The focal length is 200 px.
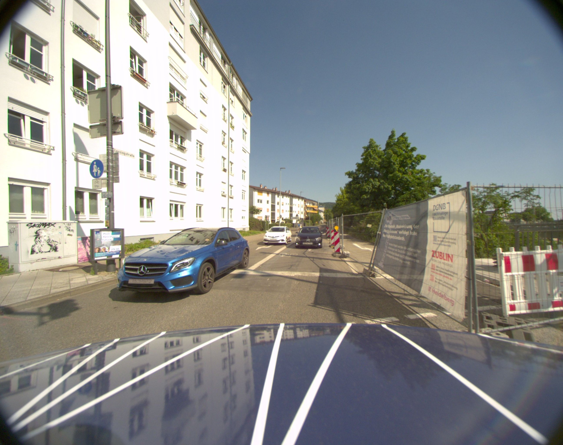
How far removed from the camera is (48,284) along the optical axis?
5.34 m

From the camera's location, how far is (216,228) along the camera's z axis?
20.6 m

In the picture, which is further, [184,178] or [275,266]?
[184,178]

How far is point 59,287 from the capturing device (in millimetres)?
5116

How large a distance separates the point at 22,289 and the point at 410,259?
920 centimetres

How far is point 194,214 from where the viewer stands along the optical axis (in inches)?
669

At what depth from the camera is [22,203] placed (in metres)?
7.37

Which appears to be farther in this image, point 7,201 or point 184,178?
point 184,178

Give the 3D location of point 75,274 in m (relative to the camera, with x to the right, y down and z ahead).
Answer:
(-6.58, 1.59, 6.27)

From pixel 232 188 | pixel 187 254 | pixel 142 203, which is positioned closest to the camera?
pixel 187 254

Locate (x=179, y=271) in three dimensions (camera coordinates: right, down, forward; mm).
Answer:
(-2076, 942, 3973)

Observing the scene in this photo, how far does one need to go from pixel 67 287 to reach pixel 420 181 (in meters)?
21.7

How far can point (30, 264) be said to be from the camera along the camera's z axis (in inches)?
232

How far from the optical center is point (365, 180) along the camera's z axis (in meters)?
20.4

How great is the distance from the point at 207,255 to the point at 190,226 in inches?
516

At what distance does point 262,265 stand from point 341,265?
11.1ft

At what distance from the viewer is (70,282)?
218 inches

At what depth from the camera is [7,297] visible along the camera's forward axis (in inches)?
175

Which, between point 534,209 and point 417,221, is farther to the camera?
point 534,209

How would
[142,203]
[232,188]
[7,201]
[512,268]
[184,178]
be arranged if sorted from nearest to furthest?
[512,268], [7,201], [142,203], [184,178], [232,188]

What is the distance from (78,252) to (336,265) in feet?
31.9

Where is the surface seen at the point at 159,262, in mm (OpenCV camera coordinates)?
(-2524, 780, 4043)

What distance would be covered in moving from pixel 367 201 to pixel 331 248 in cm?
839
